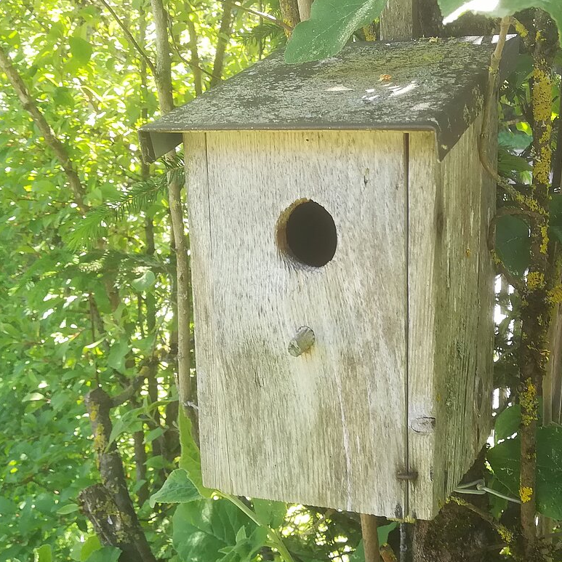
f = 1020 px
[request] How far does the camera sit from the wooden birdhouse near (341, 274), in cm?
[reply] About 60.2 cm.
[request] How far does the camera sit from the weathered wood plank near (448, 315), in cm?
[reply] About 61.3 cm.
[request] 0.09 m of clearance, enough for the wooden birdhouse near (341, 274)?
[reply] no
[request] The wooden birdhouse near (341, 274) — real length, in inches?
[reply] Probably 10.9 in.
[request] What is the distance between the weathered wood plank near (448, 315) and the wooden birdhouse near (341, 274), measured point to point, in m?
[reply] Looks like 0.069 m.
